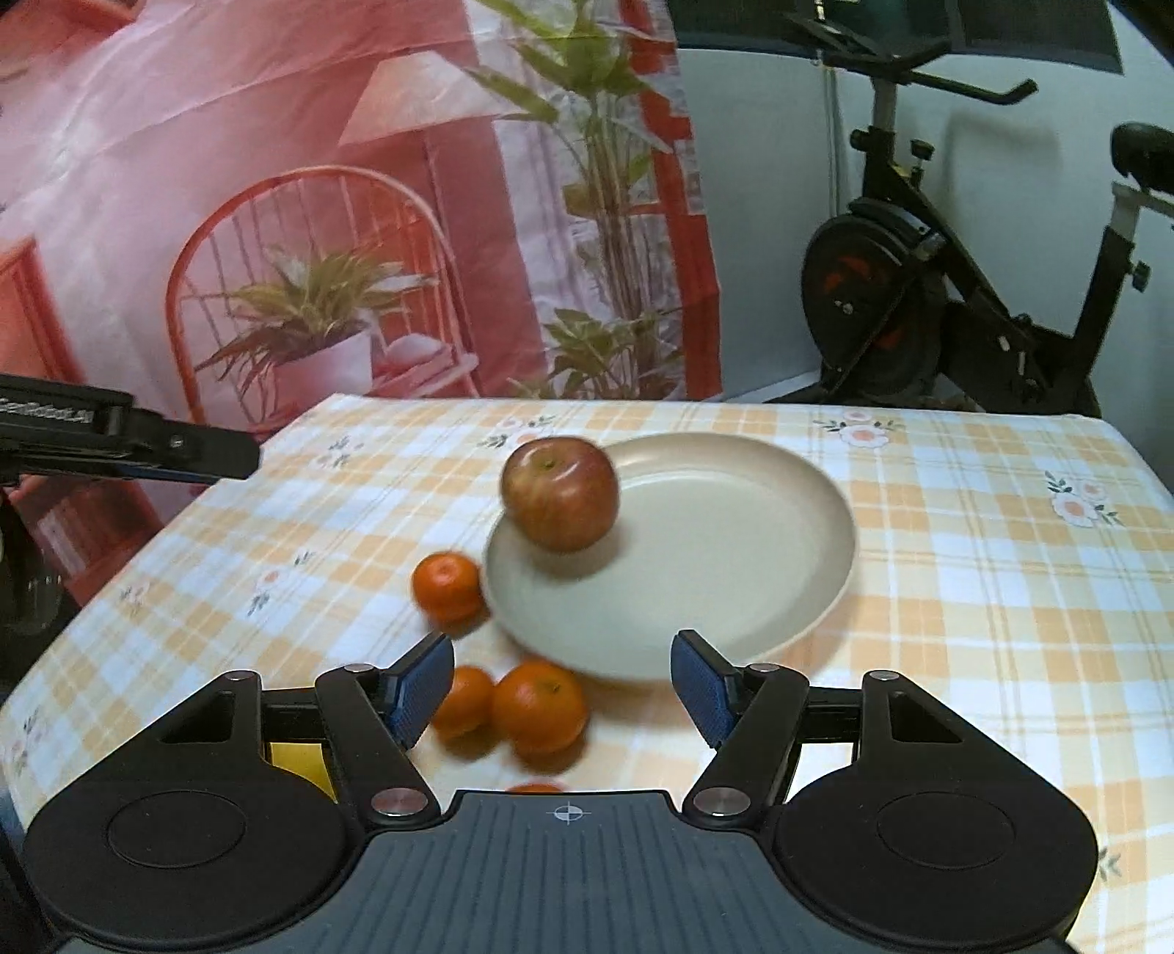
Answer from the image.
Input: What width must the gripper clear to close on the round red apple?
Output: 63 mm
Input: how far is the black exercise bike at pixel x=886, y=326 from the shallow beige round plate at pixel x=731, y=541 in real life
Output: 1113 mm
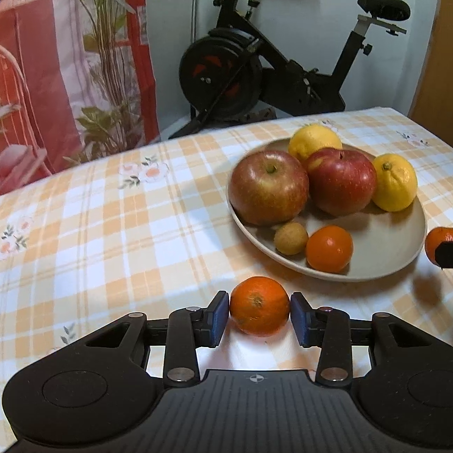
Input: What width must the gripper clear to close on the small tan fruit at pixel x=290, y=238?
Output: 26 mm
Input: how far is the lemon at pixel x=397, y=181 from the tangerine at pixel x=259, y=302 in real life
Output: 162 mm
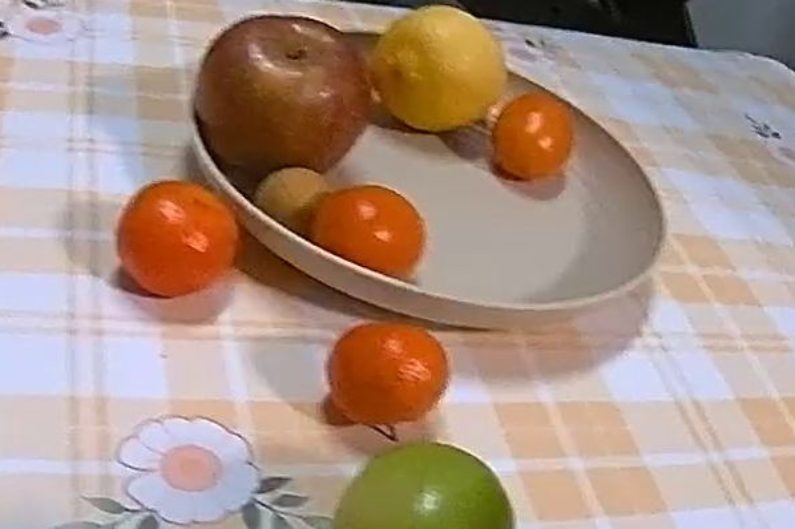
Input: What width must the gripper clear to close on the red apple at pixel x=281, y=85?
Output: 64 mm
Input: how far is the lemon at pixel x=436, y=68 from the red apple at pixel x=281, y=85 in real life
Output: 92 mm
